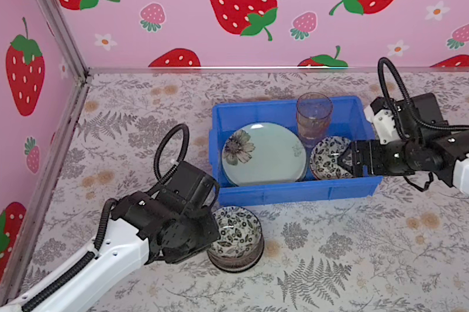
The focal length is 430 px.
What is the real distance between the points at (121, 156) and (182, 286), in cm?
36.4
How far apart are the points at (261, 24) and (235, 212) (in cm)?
52.9
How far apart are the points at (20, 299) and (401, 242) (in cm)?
73.0
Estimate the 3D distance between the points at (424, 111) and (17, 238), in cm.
91.2
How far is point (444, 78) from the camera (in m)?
1.233
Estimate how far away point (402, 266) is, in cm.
88.5
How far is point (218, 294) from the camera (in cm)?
85.0
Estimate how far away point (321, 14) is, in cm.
114.0
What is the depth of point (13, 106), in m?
0.956
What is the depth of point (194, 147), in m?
1.077
